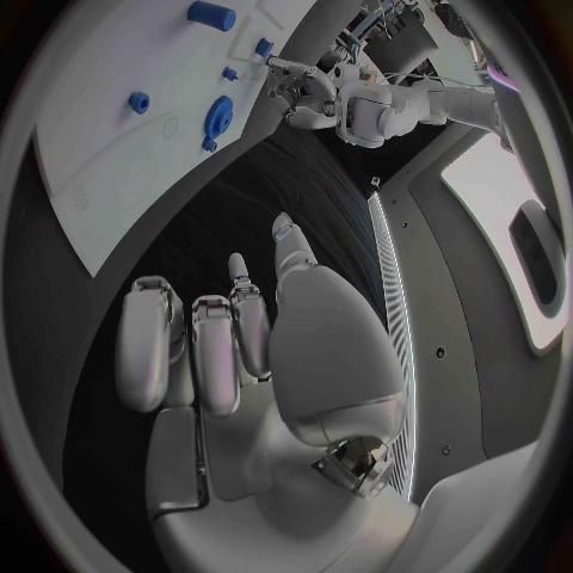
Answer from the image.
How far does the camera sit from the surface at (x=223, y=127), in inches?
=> 7.9 in
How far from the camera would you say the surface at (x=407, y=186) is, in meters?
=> 1.763 m
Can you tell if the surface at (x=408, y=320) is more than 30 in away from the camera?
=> Yes
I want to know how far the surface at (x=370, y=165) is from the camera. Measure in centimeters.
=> 226.0 cm
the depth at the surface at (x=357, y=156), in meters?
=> 2.247 m
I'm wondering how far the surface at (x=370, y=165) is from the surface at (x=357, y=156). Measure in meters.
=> 0.267 m
